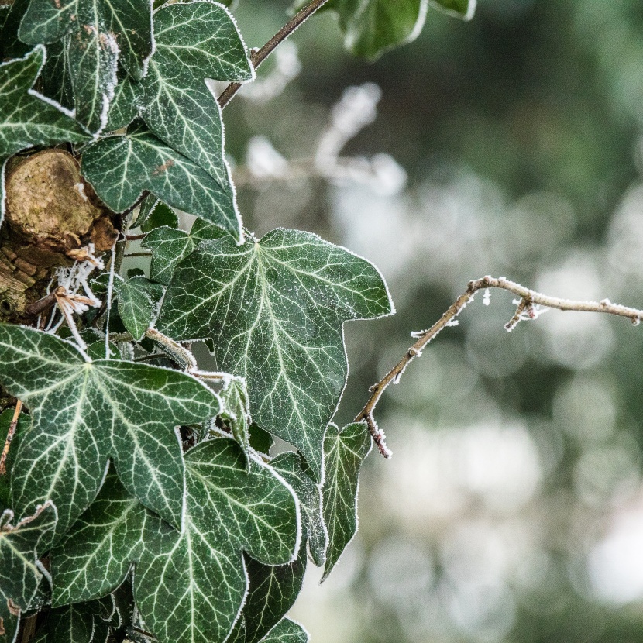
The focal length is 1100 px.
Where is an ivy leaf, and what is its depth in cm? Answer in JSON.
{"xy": [277, 324], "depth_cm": 26.9}
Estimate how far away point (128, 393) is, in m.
0.252
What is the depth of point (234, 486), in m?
0.258
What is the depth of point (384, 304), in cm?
26.9
